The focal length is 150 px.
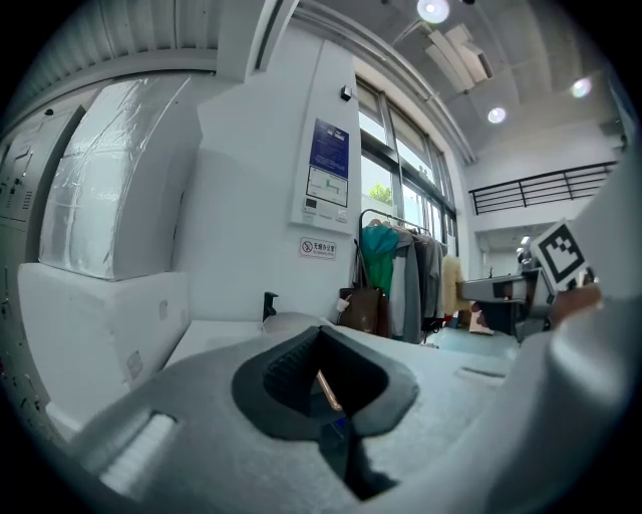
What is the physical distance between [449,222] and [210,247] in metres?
4.505

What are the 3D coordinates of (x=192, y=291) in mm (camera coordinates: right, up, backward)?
(-602, -174, -578)

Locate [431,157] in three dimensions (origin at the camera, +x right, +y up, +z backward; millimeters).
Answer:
(2710, 2375, -2814)

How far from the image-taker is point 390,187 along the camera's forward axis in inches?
73.41

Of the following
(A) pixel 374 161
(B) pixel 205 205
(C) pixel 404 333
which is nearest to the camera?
(B) pixel 205 205

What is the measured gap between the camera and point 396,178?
183.5 centimetres

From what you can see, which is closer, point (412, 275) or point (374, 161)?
point (412, 275)

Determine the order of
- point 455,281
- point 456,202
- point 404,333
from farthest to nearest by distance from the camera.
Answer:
point 456,202
point 404,333
point 455,281

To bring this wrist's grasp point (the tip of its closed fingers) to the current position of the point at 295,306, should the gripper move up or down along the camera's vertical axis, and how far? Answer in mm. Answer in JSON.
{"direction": "down", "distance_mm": 241}

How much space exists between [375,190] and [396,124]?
181.3cm

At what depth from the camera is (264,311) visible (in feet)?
2.159

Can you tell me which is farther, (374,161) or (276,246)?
(374,161)

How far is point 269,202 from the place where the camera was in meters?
0.784

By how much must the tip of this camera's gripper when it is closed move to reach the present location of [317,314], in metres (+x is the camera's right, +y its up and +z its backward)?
(-0.025, -0.313, -0.777)

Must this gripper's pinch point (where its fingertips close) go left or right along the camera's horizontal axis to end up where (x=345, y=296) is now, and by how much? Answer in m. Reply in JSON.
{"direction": "right", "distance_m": 0.152}

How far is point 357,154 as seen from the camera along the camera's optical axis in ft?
3.513

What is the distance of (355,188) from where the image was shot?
3.396ft

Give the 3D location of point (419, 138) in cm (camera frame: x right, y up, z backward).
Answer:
(233.9, 274.8, -265.8)

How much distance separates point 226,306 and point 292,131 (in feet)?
3.733

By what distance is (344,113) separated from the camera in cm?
104.7

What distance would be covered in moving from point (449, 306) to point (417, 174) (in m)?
2.735

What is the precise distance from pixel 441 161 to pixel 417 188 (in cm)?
264.0

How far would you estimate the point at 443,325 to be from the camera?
252.0 centimetres

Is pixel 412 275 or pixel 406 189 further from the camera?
pixel 406 189

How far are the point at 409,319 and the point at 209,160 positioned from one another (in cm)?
145.9

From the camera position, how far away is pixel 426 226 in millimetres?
2199

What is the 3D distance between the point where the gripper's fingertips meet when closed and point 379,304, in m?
0.662
